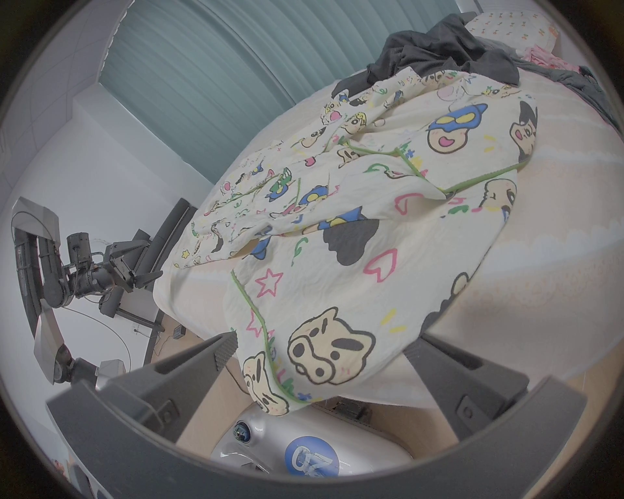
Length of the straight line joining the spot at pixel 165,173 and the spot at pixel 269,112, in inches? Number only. 62.2
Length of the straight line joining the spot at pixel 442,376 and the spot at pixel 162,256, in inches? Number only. 92.3
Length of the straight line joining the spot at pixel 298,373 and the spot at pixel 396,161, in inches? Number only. 5.8
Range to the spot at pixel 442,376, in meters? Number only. 0.047
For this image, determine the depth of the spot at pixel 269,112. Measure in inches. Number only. 51.3
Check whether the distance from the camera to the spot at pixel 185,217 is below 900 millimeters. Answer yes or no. No
